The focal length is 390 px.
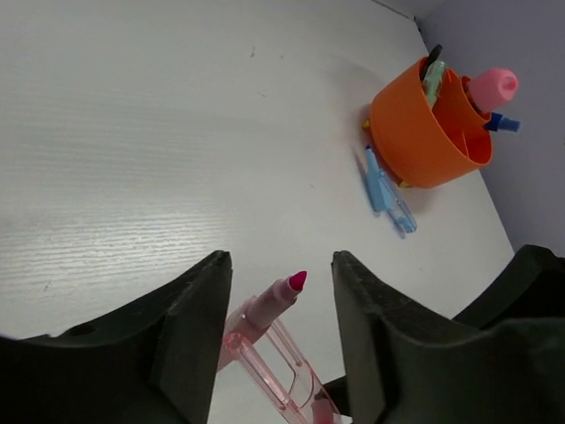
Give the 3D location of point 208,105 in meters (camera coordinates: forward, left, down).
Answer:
(0.347, 0.066, -0.094)

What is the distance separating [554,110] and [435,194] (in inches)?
11.73

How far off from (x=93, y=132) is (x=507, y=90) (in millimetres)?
406

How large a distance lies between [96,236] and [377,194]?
294 millimetres

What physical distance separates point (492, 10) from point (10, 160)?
31.60 inches

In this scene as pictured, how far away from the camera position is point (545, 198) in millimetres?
652

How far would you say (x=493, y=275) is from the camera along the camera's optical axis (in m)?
0.561

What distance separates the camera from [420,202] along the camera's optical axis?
0.510 metres

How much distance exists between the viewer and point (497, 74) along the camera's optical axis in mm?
400

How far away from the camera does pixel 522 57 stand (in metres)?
0.670

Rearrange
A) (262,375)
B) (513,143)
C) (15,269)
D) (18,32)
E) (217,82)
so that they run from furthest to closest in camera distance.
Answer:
(513,143) → (217,82) → (18,32) → (15,269) → (262,375)

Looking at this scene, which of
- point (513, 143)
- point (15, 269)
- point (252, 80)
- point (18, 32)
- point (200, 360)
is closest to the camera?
point (200, 360)

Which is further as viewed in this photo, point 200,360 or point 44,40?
point 44,40

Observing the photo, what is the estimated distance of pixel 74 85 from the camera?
27.7cm

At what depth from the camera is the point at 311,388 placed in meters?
0.173

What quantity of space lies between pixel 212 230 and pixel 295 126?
0.540ft

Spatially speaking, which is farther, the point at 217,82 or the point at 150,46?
the point at 217,82

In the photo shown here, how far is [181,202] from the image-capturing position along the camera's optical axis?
11.59 inches

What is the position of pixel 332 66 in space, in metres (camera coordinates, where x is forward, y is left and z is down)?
(0.502, -0.064, -0.189)

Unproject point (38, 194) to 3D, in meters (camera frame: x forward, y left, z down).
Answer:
(0.237, 0.147, -0.011)

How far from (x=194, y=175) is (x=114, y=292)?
0.110 meters

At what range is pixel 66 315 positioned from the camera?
0.727 ft

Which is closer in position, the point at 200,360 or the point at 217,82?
the point at 200,360
